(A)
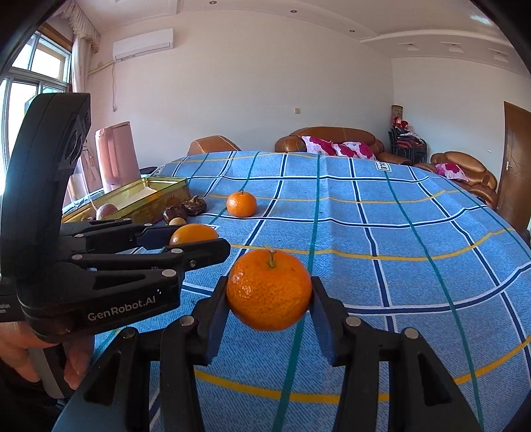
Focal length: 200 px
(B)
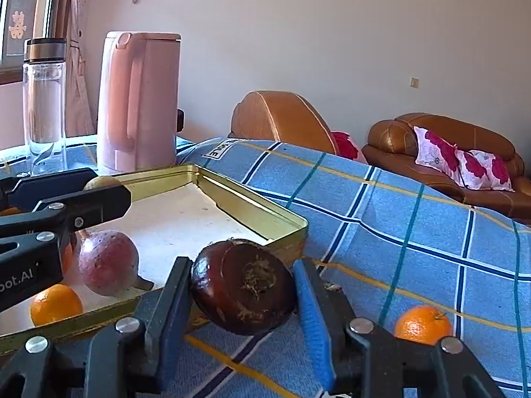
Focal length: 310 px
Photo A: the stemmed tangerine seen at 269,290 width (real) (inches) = 1.7
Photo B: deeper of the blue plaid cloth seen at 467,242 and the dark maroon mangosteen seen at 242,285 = blue plaid cloth
